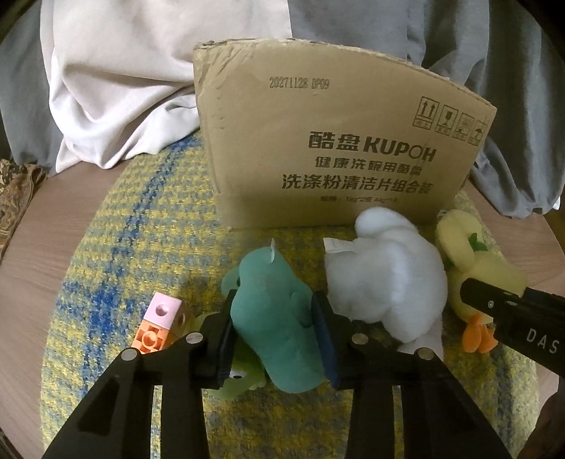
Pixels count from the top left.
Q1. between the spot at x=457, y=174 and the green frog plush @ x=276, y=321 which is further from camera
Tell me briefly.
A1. I'd go with the spot at x=457, y=174.

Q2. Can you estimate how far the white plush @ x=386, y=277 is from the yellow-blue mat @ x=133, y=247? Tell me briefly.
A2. Best guess: 21.2 centimeters.

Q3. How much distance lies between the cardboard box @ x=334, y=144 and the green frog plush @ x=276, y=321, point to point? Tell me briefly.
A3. Straight line: 11.1 centimeters.

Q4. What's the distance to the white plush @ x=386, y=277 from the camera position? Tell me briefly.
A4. The depth is 10.7 centimeters.

